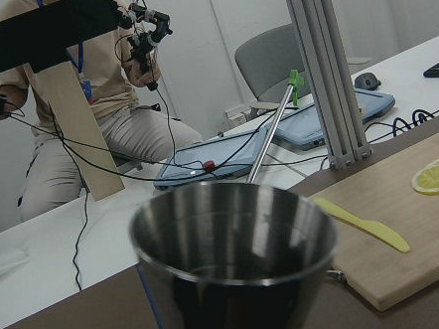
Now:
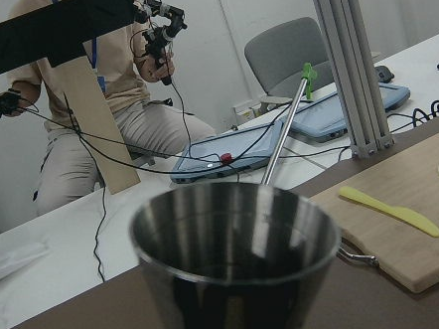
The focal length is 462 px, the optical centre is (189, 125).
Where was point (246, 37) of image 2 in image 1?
[237, 42]
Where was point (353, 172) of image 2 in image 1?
[329, 183]
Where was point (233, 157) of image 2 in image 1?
[216, 165]
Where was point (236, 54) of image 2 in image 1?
[228, 58]
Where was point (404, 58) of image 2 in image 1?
[392, 64]
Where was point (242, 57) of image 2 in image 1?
[233, 62]
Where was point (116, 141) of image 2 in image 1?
[101, 148]
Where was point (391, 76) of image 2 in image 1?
[378, 83]
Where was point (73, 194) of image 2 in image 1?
[57, 200]
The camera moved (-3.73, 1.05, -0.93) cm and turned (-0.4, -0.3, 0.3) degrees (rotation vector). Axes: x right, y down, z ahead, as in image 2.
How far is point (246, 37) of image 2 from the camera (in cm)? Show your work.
Same point in image 1: (237, 42)
Lens distortion: small
Corrected for the turn = (237, 42) rotated by (0.4, 0.3, -0.3) degrees = (239, 38)
Disparity in x = 239 - 246 = -7 px, too small to triangulate
Depth by eye ≈ 278.3 cm
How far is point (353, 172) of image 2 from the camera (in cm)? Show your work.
Same point in image 1: (329, 183)
Lens distortion: small
Corrected for the turn = (329, 183) rotated by (0.4, 0.3, -0.3) degrees = (332, 179)
Disparity in x = 332 - 353 = -21 px
Pixels from centre = 332 - 189 = 143 px
Depth = (focal length · move right - pixels from centre · move ahead) / disparity = (462 · (-3.73) - 143 · (-0.93)) / (-21) = (-1723.26 - (-132.99)) / (-21) = -1590.27 / (-21) = 75.7 cm
